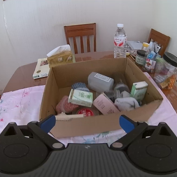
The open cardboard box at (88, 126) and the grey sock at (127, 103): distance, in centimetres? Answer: 11.0
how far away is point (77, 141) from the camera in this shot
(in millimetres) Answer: 249
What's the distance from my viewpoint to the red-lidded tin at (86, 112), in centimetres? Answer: 27.1
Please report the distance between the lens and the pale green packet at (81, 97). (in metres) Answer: 0.268
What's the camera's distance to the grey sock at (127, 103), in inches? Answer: 9.3
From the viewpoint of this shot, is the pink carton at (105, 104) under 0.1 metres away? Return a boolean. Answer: False
